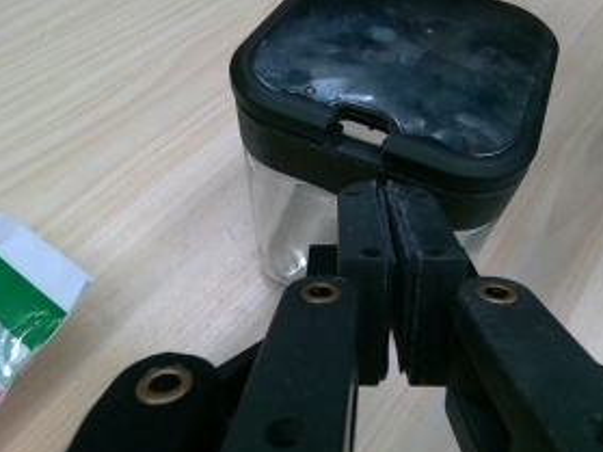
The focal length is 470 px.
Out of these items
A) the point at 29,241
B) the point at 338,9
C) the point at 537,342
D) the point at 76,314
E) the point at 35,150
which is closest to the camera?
the point at 537,342

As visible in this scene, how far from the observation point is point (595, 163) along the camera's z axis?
0.214 metres

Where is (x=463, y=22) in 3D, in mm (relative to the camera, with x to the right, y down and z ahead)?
(44, -55, 123)

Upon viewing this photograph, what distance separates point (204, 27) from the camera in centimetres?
27.0

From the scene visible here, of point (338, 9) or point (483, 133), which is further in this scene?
point (338, 9)

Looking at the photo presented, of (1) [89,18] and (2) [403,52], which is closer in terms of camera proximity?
(2) [403,52]

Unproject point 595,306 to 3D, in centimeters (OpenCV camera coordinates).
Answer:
(11.4, 3.1, 17.1)

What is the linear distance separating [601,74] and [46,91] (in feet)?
0.974

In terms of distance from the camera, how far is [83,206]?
0.649 feet

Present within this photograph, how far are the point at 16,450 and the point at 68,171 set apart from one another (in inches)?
4.29

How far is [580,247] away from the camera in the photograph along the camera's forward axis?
0.187 m

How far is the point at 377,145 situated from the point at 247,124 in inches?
1.28

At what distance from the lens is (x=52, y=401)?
0.507 ft

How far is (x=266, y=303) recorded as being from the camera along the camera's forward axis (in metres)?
0.172

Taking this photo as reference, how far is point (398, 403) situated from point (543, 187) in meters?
0.121

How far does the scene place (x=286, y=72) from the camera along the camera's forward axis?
11.0 centimetres

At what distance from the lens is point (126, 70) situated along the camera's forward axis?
0.811 ft

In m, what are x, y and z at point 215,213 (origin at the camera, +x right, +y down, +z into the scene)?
(-0.035, -0.005, 0.196)

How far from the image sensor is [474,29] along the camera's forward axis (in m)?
0.122

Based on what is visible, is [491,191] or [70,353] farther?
[70,353]

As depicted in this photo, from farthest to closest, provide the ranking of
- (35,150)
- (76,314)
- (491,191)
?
(35,150) → (76,314) → (491,191)

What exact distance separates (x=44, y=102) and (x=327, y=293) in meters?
0.212

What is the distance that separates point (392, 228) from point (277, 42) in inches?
2.31
